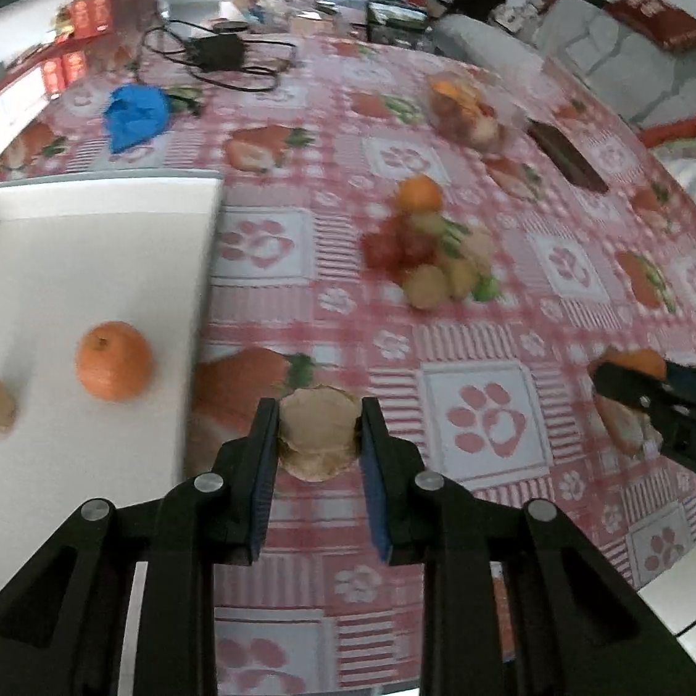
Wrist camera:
- Ignore everything else; how wide is the tan walnut-like fruit in centimeters? Answer in a sentence.
- A grasp on the tan walnut-like fruit requires a jaw opening of about 2.2cm.
- Of the tan walnut-like fruit and the white tray, which one is farther from the camera? Answer in a sentence.
- For the white tray versus the tan walnut-like fruit, the deeper object is the white tray.
- Could you tell me how far apart the tan walnut-like fruit at (x=319, y=434) and the white tray at (x=36, y=239) really are in centimeters? Answer in a sentence.
- Going straight from the tan walnut-like fruit to the white tray covers 25.0cm.
